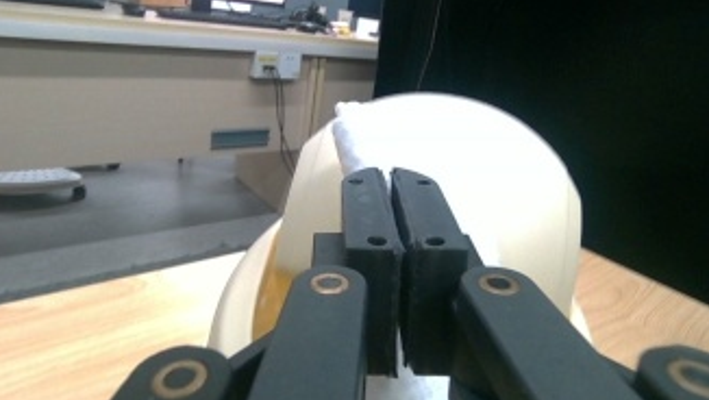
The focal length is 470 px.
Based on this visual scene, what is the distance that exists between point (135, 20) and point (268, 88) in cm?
46.7

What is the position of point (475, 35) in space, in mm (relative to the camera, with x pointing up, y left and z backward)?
(537, -393, -1534)

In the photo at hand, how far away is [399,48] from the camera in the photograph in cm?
151.3

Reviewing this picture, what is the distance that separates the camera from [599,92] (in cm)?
126.7

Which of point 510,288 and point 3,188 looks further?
point 3,188

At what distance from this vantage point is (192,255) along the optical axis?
1580 millimetres

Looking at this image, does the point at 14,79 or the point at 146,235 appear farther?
the point at 146,235

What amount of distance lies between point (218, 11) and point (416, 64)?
79.6 centimetres

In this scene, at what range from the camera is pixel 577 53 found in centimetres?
130.0

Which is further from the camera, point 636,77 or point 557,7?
point 557,7

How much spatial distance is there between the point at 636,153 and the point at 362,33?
4.425ft

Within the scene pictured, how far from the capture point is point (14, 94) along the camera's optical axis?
3.883 ft

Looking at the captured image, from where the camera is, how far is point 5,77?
115.7 centimetres

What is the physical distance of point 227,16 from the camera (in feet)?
5.618

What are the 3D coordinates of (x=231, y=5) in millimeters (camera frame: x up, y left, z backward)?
(767, 484, -1811)

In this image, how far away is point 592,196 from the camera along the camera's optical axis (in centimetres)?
131.4

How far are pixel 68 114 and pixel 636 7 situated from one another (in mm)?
1518

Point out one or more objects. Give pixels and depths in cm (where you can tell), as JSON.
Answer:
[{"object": "container", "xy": [496, 183], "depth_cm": 13.1}, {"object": "cloth", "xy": [355, 144]}]
